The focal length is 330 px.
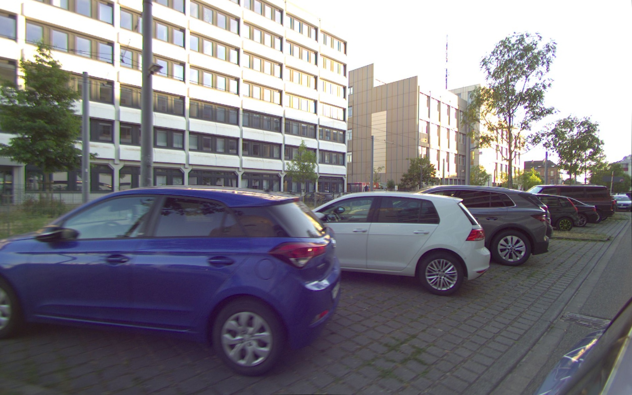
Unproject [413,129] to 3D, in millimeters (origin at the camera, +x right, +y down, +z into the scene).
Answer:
(18105, -11044, 58008)

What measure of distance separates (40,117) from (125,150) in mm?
11364

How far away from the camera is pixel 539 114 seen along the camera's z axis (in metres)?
11.5

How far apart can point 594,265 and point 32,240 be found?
375 inches

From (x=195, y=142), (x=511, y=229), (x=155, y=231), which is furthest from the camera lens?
(x=195, y=142)

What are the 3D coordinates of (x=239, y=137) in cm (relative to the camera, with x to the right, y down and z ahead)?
(-789, -592, 3573)

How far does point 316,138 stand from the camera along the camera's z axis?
44.0 m

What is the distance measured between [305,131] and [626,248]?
36.6 meters

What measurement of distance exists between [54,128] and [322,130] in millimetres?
32608

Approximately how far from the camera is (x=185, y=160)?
31.6 metres

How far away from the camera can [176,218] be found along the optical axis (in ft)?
9.54

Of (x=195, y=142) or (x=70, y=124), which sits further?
(x=195, y=142)

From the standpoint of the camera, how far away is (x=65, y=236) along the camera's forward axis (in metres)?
3.03

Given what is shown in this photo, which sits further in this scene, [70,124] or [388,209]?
[70,124]

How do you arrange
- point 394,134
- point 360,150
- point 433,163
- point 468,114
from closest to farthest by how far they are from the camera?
point 468,114 → point 433,163 → point 394,134 → point 360,150

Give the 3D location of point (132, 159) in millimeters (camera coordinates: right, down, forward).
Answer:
(-15622, -2869, 28527)

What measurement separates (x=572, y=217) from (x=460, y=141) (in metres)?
62.3

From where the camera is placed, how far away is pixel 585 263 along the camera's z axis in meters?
7.02

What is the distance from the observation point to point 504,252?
6.86 meters

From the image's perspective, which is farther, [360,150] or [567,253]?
[360,150]

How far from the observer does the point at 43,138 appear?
1627 centimetres

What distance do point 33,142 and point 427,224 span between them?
1918 centimetres

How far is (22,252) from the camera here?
3.04m
